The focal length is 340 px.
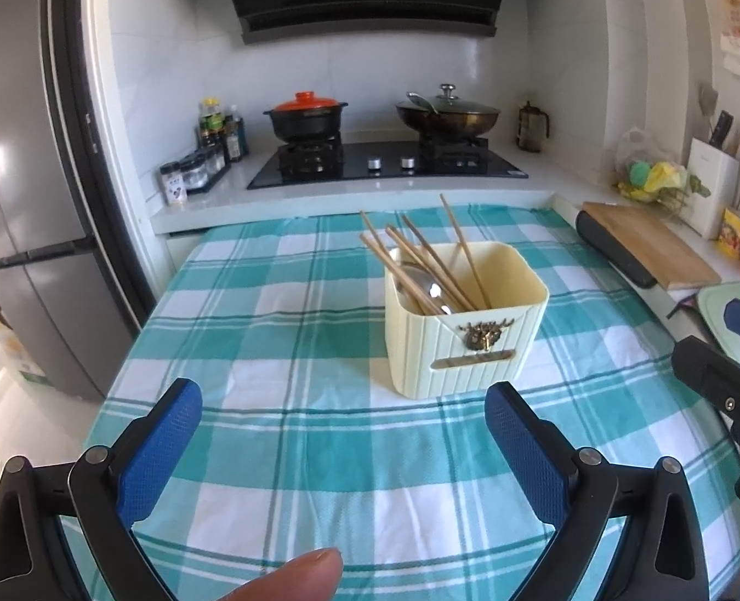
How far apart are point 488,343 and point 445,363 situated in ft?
0.161

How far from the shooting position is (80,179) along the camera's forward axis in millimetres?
546

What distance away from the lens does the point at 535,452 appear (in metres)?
0.078

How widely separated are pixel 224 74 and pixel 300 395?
1200 millimetres

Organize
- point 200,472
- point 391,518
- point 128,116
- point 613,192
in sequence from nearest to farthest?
point 391,518, point 200,472, point 128,116, point 613,192

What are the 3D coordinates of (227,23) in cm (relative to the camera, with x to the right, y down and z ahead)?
(-49.7, -101.3, 84.2)

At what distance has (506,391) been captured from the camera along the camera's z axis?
10.3 centimetres

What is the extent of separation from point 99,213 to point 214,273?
1.280ft

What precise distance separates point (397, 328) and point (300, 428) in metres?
0.151

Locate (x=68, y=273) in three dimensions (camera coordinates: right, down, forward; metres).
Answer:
(-0.904, -0.071, 0.717)

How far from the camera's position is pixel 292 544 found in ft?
0.793

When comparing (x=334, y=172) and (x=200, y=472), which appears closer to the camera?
(x=200, y=472)

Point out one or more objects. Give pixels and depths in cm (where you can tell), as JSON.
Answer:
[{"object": "cream ribbed utensil holder", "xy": [465, 341], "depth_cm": 31.8}, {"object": "teal checked tablecloth", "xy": [323, 450], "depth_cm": 32.4}, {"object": "fridge", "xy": [16, 198]}]

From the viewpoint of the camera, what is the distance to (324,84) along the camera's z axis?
1.043 metres

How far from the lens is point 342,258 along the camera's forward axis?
0.614 metres

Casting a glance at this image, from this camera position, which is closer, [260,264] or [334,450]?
[334,450]

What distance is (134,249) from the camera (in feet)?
2.254

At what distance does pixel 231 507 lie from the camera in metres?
0.265
